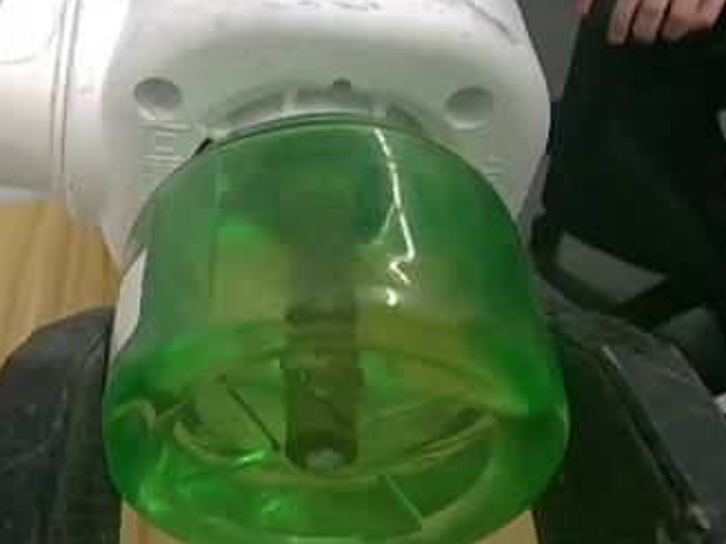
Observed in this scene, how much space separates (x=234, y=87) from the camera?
0.084 metres

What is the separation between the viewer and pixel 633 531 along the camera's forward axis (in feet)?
0.233

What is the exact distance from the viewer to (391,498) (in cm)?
7.9

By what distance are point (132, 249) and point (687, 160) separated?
34.00 inches

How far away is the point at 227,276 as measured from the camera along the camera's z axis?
0.072 meters

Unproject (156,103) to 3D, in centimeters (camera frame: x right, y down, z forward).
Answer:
(-2.2, -1.8, 9.1)

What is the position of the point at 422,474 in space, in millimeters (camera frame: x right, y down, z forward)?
(5, 17, 77)

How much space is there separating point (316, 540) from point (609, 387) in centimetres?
2.9

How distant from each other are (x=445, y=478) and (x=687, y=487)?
0.065 ft

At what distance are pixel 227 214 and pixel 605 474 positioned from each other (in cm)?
3.8

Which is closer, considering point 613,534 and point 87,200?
point 613,534

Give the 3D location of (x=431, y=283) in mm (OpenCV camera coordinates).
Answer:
(5, 1, 71)

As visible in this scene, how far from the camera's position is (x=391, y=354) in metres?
0.069

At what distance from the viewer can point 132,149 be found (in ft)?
0.308

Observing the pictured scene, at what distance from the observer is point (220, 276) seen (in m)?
0.072

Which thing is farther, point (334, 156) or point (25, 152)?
point (25, 152)

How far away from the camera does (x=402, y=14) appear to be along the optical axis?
85 mm

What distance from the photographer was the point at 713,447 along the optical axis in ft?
0.230

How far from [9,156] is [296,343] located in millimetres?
52

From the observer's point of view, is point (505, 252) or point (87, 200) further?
point (87, 200)
